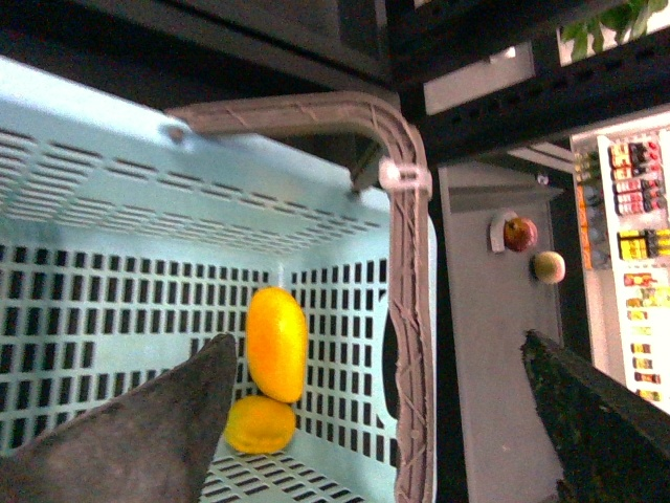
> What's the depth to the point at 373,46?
About 22.7 inches from the camera.
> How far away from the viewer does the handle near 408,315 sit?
Its depth is about 6.8 inches.
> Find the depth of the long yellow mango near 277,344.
About 16.7 inches from the camera.
